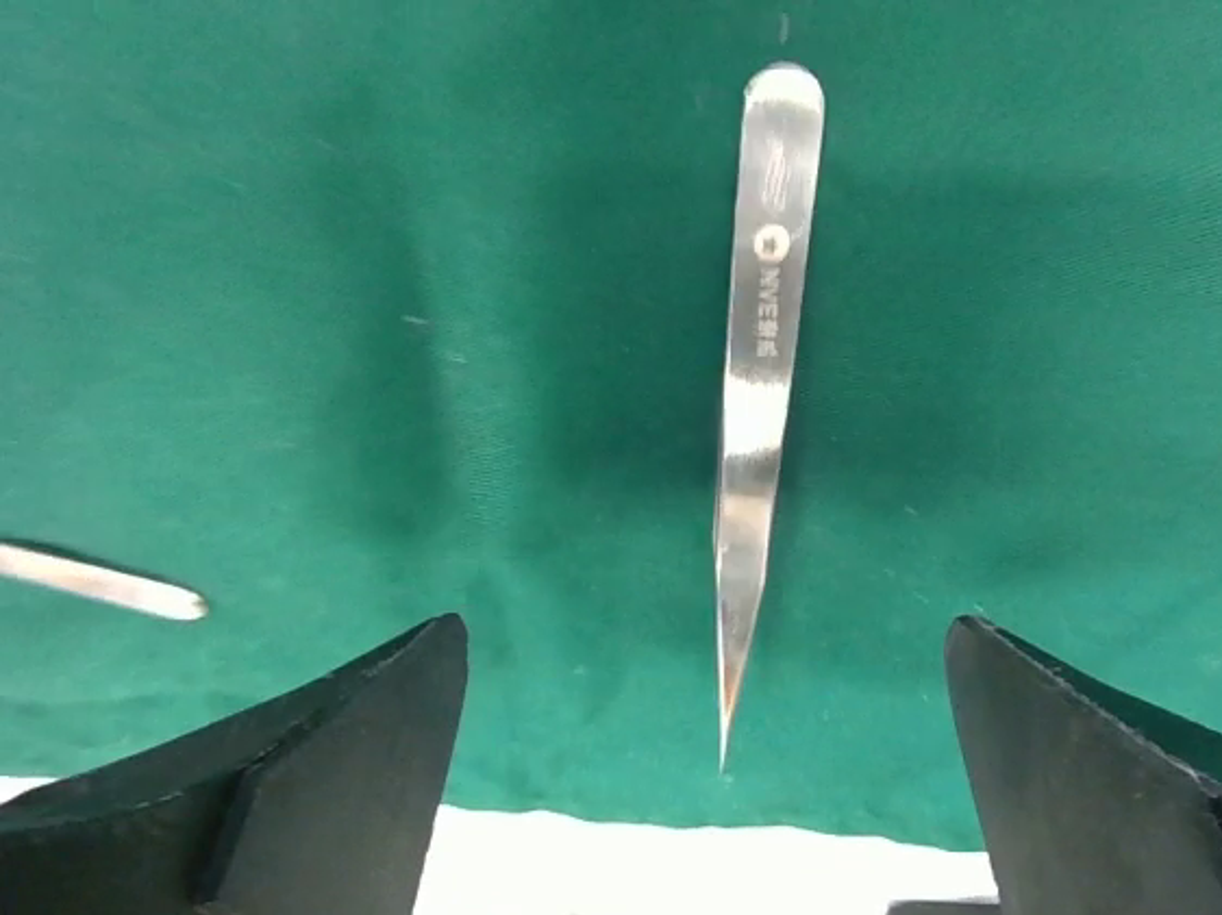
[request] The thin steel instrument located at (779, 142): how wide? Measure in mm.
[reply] 10 mm
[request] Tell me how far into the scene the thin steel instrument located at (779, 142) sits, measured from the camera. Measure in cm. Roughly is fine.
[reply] 11 cm
